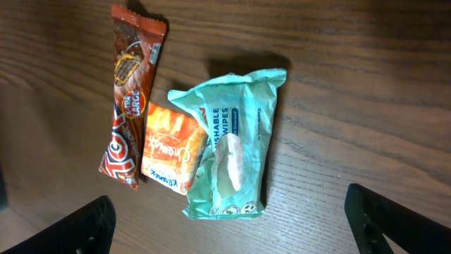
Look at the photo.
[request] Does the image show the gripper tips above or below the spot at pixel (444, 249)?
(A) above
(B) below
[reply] A
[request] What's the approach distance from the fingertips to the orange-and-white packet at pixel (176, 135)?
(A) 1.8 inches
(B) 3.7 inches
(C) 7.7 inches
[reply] B
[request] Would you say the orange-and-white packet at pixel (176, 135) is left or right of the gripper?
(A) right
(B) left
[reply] B
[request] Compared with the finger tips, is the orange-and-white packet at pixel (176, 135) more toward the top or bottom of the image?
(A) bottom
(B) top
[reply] B
